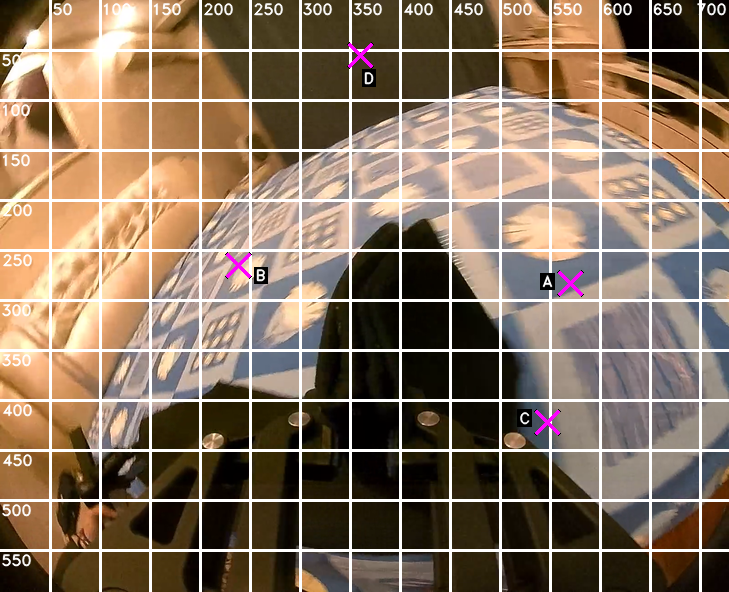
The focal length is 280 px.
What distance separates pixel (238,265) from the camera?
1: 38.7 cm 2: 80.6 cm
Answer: 2
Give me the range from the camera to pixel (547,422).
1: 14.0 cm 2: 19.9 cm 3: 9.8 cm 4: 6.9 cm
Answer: 2
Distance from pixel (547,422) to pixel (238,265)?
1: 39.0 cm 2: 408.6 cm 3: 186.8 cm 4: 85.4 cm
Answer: 4
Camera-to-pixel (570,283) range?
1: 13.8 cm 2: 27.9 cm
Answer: 2
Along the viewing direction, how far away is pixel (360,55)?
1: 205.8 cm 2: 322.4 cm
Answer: 1
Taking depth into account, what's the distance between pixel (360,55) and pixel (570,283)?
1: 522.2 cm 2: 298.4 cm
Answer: 2
